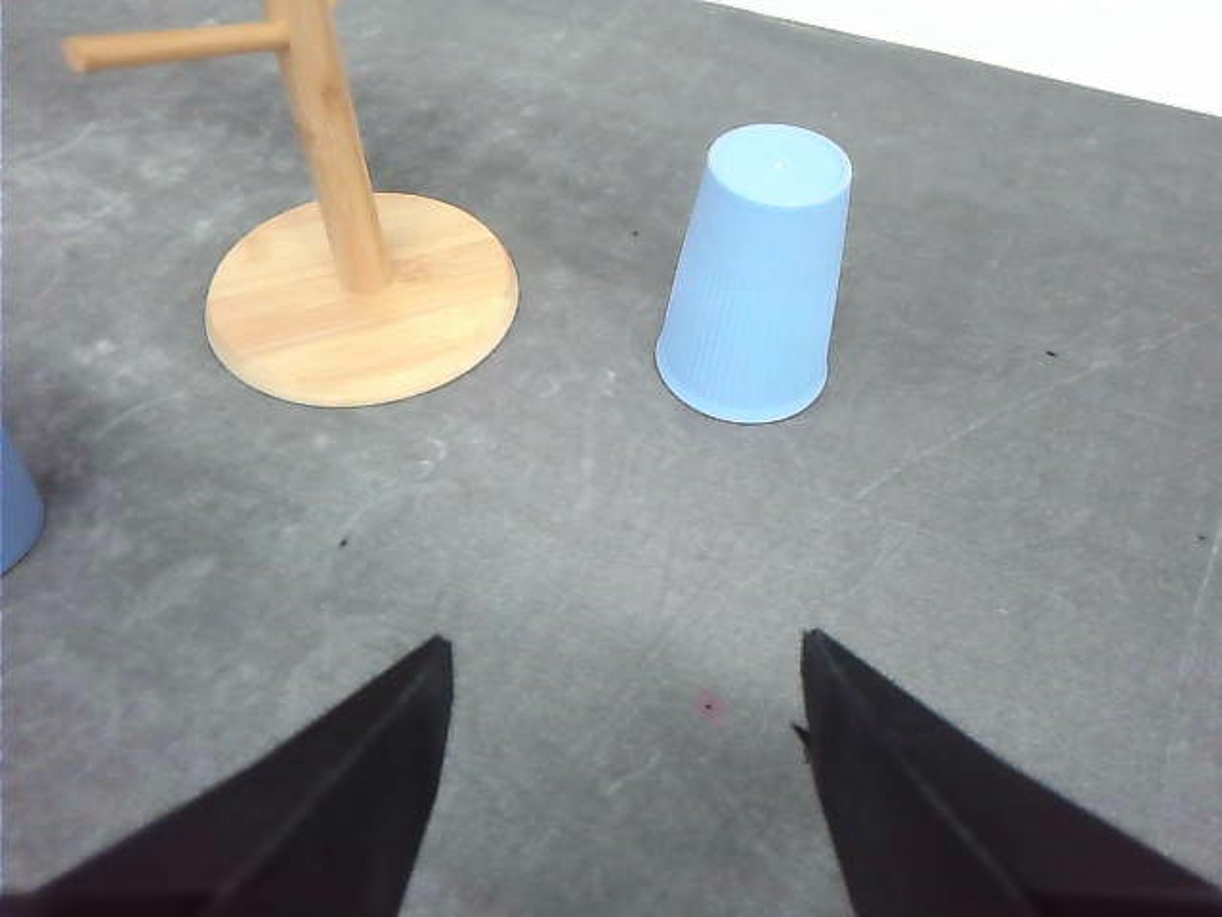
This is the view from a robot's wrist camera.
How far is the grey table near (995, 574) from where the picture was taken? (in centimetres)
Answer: 35.1 centimetres.
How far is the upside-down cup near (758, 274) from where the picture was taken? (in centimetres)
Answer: 34.4 centimetres.
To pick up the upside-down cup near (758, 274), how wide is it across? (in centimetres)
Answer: 6.8 centimetres.
